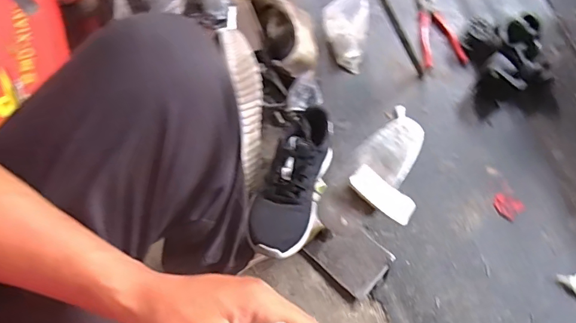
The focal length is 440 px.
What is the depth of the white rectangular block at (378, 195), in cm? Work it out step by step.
Edge pixels: (352, 173), (411, 218)
Actual size ≈ 7.3 cm
Size in the image = √((411 - 352)² + (218 - 173)²) = 74 px
Depth = focal length · actual size / size in the image = 440 · 7.3 / 74 = 43.4 cm
